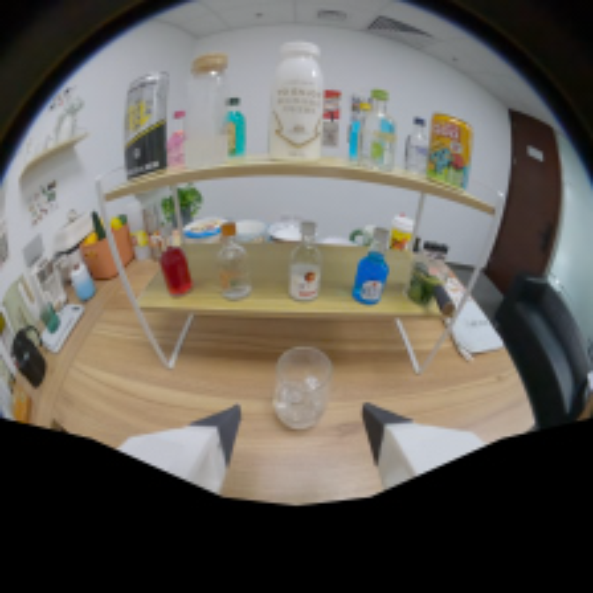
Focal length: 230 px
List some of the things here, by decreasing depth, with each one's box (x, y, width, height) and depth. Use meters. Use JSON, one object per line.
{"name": "green potted plant", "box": [161, 185, 43, 43], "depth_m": 1.221}
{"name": "white bottle", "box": [127, 199, 24, 60], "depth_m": 0.657}
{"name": "clear drinking glass", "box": [273, 347, 61, 82], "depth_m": 0.313}
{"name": "two-tier shelf rack", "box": [95, 156, 408, 217], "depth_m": 0.301}
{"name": "teal bottle", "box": [352, 228, 37, 76], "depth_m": 0.268}
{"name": "clear glass bottle", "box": [289, 222, 34, 80], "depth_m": 0.261}
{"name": "clear glass bottle", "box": [217, 222, 34, 77], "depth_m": 0.260}
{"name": "white bottle", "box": [405, 116, 24, 59], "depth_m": 0.248}
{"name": "teal bottle", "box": [228, 98, 18, 58], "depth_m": 0.246}
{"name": "clear glass bottle", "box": [360, 90, 37, 82], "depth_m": 0.170}
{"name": "orange beverage can", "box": [426, 114, 48, 74], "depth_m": 0.158}

